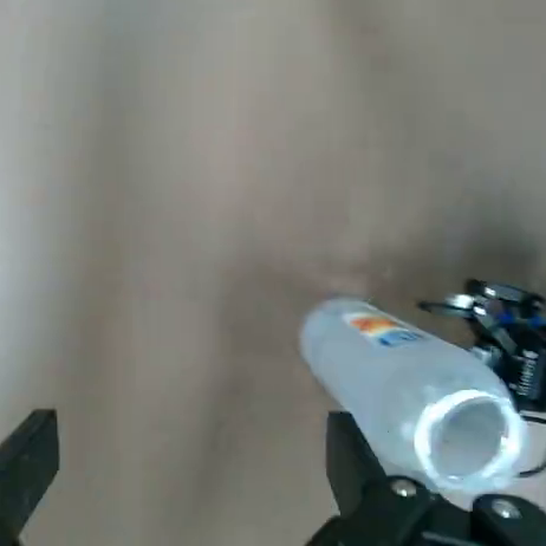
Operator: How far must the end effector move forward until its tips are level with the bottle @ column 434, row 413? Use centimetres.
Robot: 11.1 cm
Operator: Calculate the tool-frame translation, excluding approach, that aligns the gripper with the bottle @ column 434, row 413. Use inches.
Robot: right: 5.3 in, down: 1.9 in
